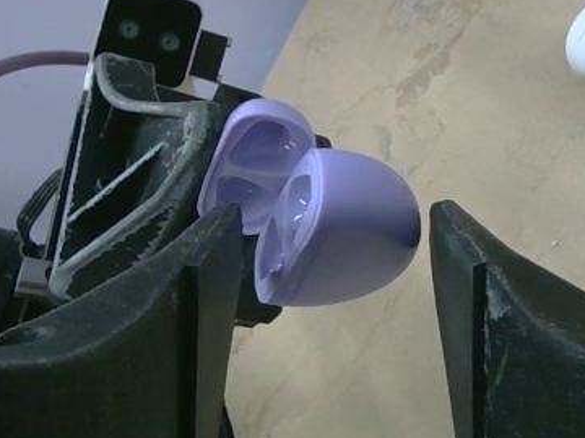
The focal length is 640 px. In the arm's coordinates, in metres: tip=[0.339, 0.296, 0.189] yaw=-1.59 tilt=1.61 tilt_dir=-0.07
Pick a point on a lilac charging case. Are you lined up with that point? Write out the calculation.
Lilac charging case: pixel (332, 216)
Where the gripper would land, going straight down: (335, 212)
Gap right in the picture ≈ 0.012 m
Gap up in the picture ≈ -0.013 m
Picture right, in the arm's axes = (cos(yaw), sin(yaw)) = (cos(-1.59), sin(-1.59)) = (-0.019, -1.000)
Picture up, in the arm's axes = (-sin(yaw), cos(yaw)) = (1.000, -0.019)
Move = gap right × picture right + gap up × picture up = 0.012 × (-0.019, -1.000) + (-0.013) × (1.000, -0.019) = (-0.013, -0.012) m
Goal = tip + move = (0.339, 0.296) + (-0.013, -0.012) = (0.326, 0.284) m
Length of the move = √((-0.013)² + (-0.012)²) = 0.018 m
Lined up (within 0.02 m)? 0.018 < 0.02, so yes
